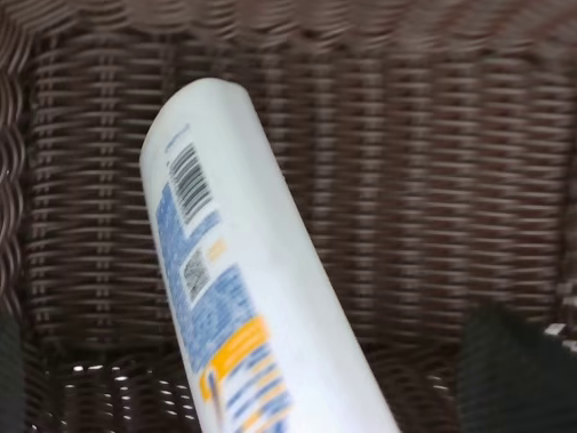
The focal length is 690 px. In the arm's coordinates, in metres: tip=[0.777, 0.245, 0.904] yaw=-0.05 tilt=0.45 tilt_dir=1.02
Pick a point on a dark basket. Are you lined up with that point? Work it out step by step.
Dark basket: pixel (26, 112)
Spot straight below the gripper: (134, 232)
Error right in the picture ≈ -0.041 m
Error up in the picture ≈ 0.048 m
Picture right, in the arm's axes = (cos(yaw), sin(yaw)) = (cos(-0.05), sin(-0.05)) = (0.999, -0.050)
Picture up, in the arm's axes = (-sin(yaw), cos(yaw)) = (0.050, 0.999)
Move = error right * picture right + error up * picture up = -0.041 * (0.999, -0.050) + 0.048 * (0.050, 0.999) = (-0.039, 0.050) m
Goal = tip + move = (0.777, 0.245) + (-0.039, 0.050) = (0.738, 0.295) m
Length of the move = sqrt((-0.039)^2 + 0.050^2) = 0.063 m
Lined up (within 0.02 m)? 0.063 >= 0.02, so no
